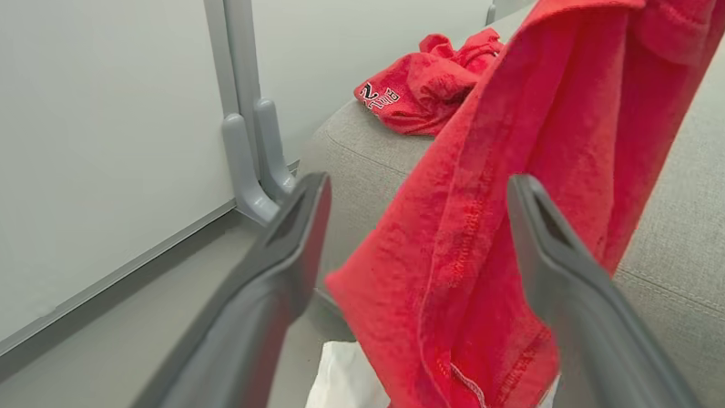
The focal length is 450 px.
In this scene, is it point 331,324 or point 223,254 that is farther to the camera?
point 223,254

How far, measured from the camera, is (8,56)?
19.82 inches

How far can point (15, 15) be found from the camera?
0.492 m

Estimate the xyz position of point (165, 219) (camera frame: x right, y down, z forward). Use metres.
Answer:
(-0.321, 0.024, 0.757)

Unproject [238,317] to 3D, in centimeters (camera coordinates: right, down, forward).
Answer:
(-2.1, 1.9, 7.8)

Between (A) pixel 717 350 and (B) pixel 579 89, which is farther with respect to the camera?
(A) pixel 717 350

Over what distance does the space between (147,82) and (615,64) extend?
2.083 ft

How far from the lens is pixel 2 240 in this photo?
57.7 centimetres

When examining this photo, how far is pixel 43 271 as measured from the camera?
633 millimetres

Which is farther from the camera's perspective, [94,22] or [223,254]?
[223,254]

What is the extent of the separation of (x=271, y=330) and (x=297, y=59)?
2.682ft

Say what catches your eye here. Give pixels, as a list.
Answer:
- red garment (551, 125)

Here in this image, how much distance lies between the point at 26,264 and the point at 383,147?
1.638 ft

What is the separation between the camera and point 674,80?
0.164m

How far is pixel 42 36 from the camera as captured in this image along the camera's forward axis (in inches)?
20.46

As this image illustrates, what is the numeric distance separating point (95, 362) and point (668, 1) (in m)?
0.788

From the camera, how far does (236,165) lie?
0.815 m

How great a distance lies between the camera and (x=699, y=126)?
49.3cm
